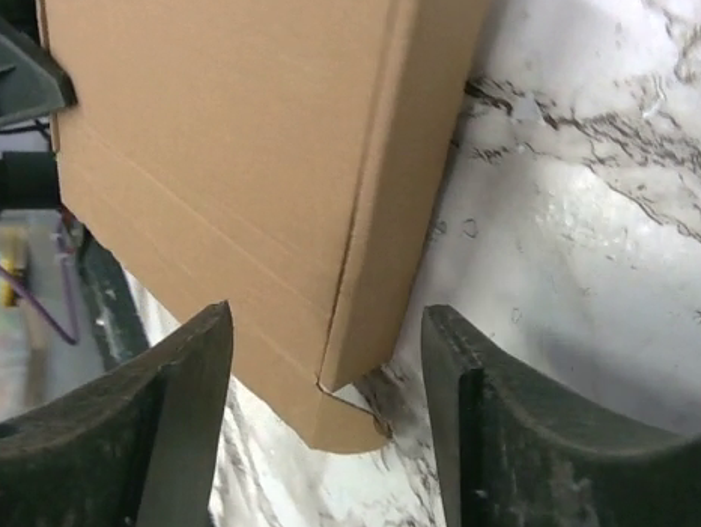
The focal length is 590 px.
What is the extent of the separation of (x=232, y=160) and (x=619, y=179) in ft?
0.372

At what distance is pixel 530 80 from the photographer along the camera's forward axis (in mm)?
151

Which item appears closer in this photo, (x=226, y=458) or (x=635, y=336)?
(x=635, y=336)

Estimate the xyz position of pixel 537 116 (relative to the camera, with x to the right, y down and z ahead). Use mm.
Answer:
(48, -38, 150)

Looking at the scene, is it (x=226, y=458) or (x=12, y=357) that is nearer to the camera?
(x=226, y=458)

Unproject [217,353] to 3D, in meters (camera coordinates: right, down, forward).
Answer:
(-0.030, 0.020, 0.133)

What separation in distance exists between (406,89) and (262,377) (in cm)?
11.9

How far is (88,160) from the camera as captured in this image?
0.885 ft

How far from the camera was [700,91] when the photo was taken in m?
0.117

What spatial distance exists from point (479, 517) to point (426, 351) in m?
0.063

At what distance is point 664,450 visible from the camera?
43 mm

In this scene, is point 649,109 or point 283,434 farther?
point 283,434

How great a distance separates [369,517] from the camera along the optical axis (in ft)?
0.743

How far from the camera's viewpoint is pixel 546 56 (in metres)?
0.146

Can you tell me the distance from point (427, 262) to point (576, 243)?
0.054 m

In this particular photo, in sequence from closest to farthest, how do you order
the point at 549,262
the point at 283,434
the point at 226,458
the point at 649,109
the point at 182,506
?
the point at 182,506
the point at 649,109
the point at 549,262
the point at 283,434
the point at 226,458

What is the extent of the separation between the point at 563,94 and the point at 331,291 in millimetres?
81

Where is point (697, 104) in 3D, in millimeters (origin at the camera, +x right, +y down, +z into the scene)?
(71, -32, 118)

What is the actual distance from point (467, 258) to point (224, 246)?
84 mm

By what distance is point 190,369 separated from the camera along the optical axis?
110 mm

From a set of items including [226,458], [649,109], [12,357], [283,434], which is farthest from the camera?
[12,357]

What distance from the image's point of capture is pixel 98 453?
7.1cm

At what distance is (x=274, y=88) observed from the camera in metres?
0.163
